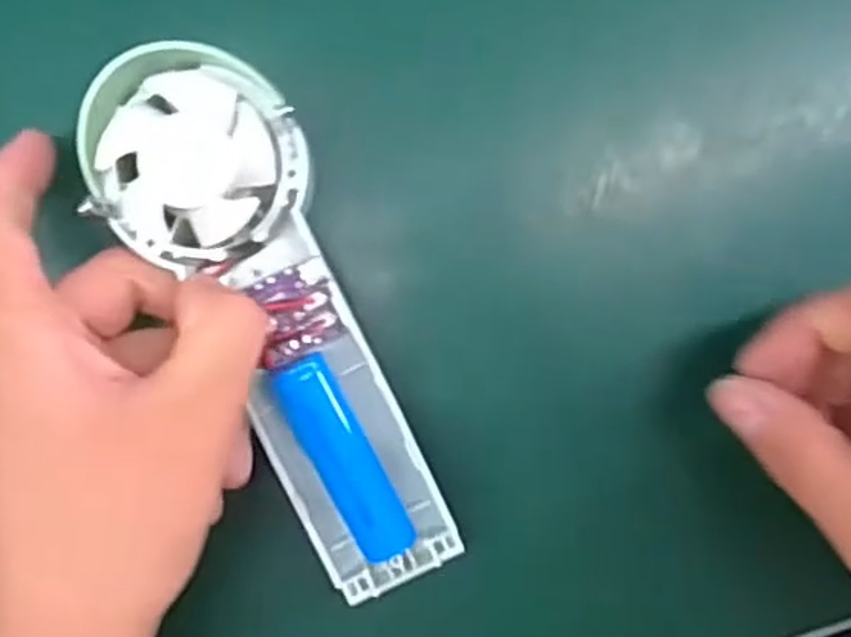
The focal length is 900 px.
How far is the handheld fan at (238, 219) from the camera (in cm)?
27.5
